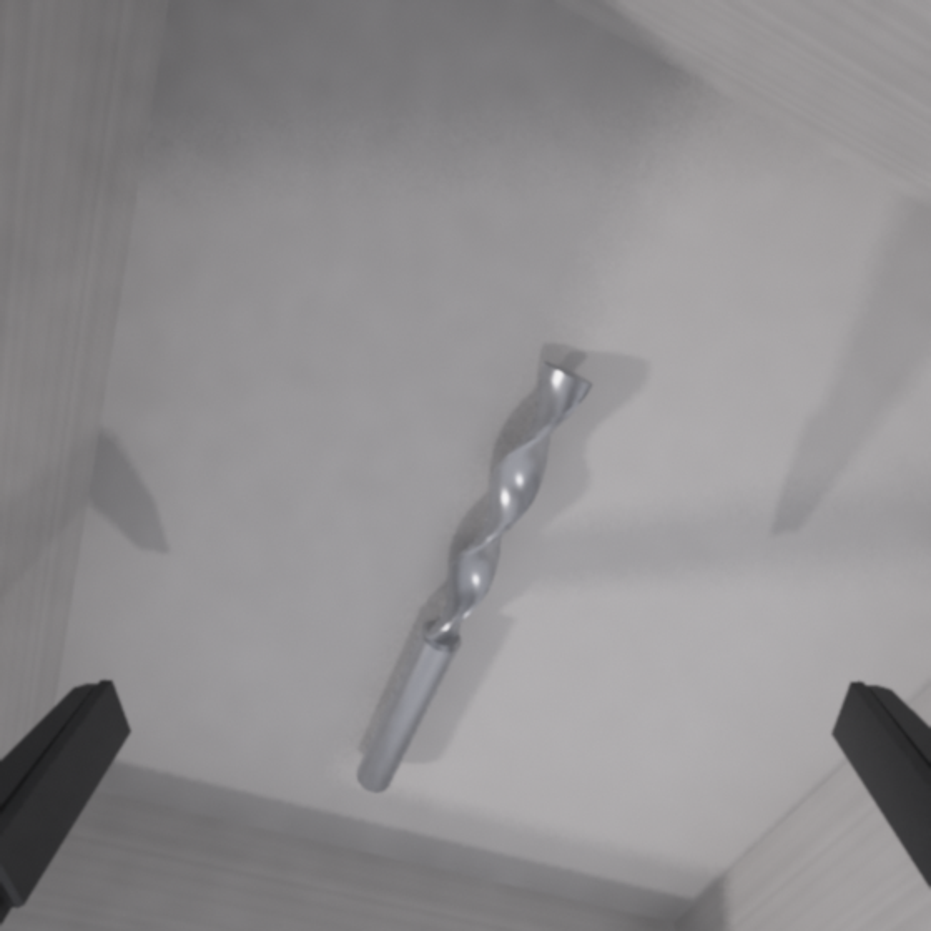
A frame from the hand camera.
To center the gripper on the tray seen at (351, 401), go left or right?
Answer: left
how much further does the gripper need to advance to be level with the tray seen at (351, 401)
Answer: 2.7 centimeters
The spot at pixel (263, 359) - right of the hand or not? (Y/N)
Answer: N
Quick one: lateral offset from the jaws to the spot at pixel (634, 926)?
Answer: right: 4.4 centimeters
What three-part shift, in the hand's frame, reaches the drill bit seen at (469, 579)?
Answer: left: 0.1 centimeters, up: 0.6 centimeters, forward: 2.3 centimeters
Hand frame: the spot at pixel (487, 127)'s up/down offset from the tool axis?
Answer: up: 7.5 centimeters
Depth of the spot at pixel (634, 926) from the viewer?
Answer: 16.3 centimeters
Estimate depth: the spot at pixel (263, 359).
Answer: 9.1 centimeters
